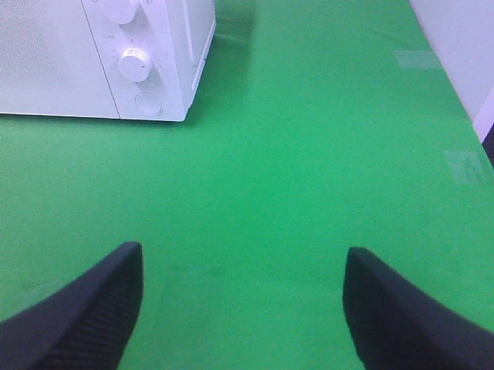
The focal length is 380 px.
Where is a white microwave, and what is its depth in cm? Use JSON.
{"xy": [124, 59], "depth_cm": 44.5}
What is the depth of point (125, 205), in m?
0.45
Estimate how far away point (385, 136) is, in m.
0.52
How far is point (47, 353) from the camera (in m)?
0.06
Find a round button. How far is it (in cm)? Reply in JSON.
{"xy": [148, 103], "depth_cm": 50.7}
